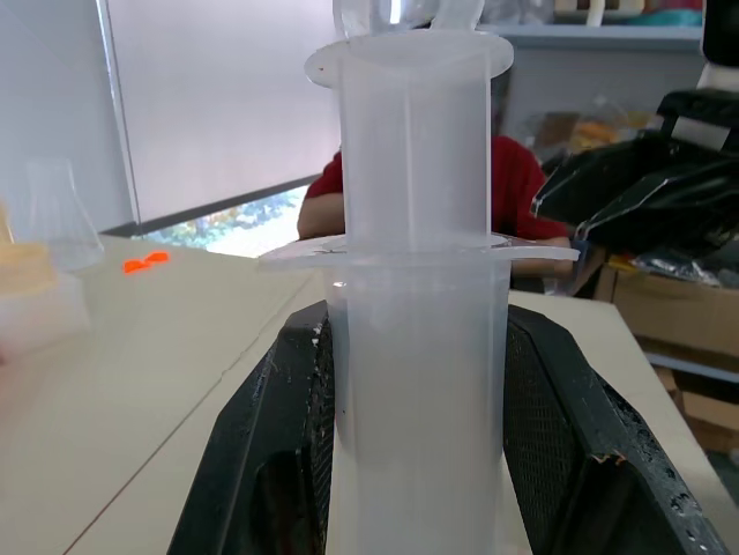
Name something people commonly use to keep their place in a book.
A bookmark
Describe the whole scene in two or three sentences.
Two black gripper jaws hold a large, translucent plastic syringe upright over a pale tabletop. Behind it is a person in a red top, mostly hidden by the syringe, with a small bright orange item lying on the table to the left. Cluttered shelves, cardboard boxes and a black plastic bag are on the right, and a pale panel or blind covers much of the background on the left.
Of the spot at (523, 486) and the spot at (654, 205), which is a longer way from the camera?
the spot at (654, 205)
Along the viewing direction, how far away is the barrel at pixel (418, 380), in centimetres?
8.2 cm
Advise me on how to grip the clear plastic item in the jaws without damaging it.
Hold its sides gently, without squeezing hard.
